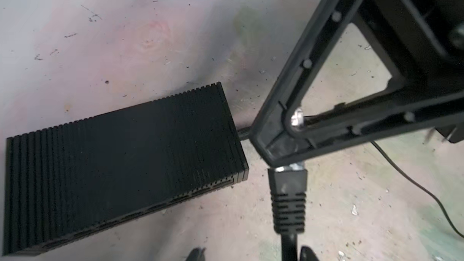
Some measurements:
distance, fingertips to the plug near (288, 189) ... 3.2 centimeters
